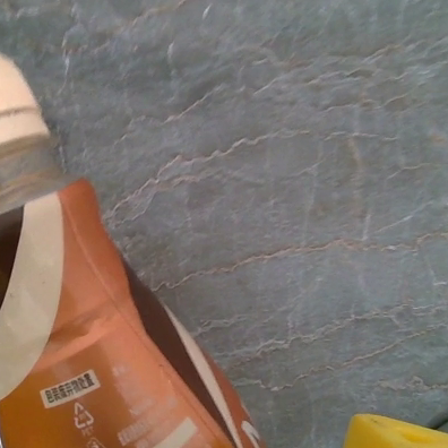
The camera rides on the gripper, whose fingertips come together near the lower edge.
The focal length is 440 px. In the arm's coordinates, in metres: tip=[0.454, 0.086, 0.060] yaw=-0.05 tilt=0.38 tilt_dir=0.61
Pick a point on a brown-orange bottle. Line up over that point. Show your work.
Brown-orange bottle: pixel (126, 396)
Spot straight below the gripper: (165, 434)
Gap right in the image ≈ -0.010 m
Gap up in the image ≈ 0.014 m
Image right, in the arm's axes = (cos(yaw), sin(yaw)) = (cos(-0.05), sin(-0.05)) = (0.999, -0.050)
Image up, in the arm's axes = (-sin(yaw), cos(yaw)) = (0.050, 0.999)
Move = gap right × image right + gap up × image up = -0.010 × (0.999, -0.050) + 0.014 × (0.050, 0.999) = (-0.009, 0.014) m
Goal = tip + move = (0.454, 0.086) + (-0.009, 0.014) = (0.445, 0.100) m
Length of the move = √((-0.009)² + 0.014²) = 0.017 m
Lined up to begin with (within 0.02 m)? 0.017 < 0.02, so yes
